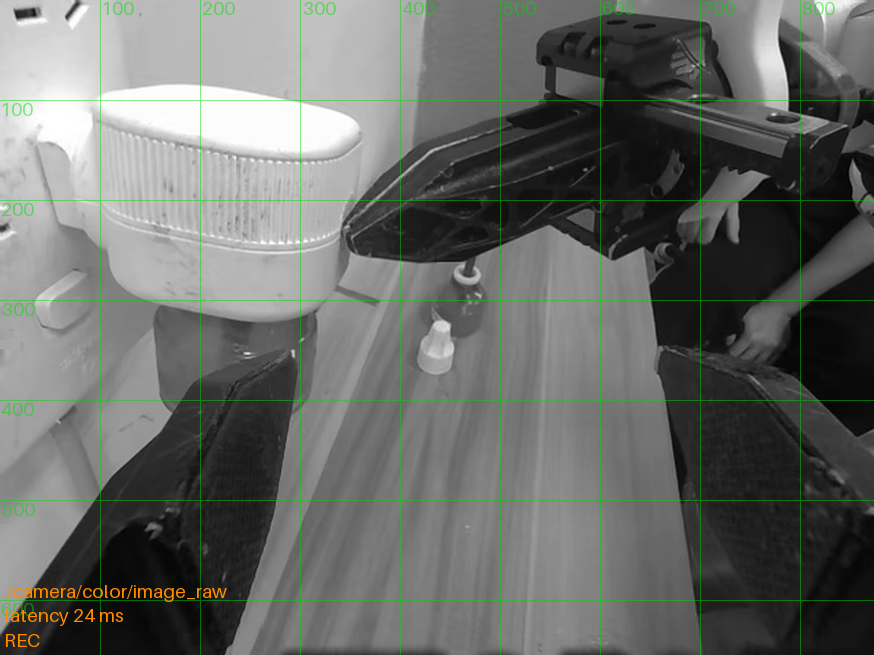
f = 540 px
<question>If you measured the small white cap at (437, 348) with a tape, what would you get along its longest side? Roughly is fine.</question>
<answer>About 4 centimetres</answer>
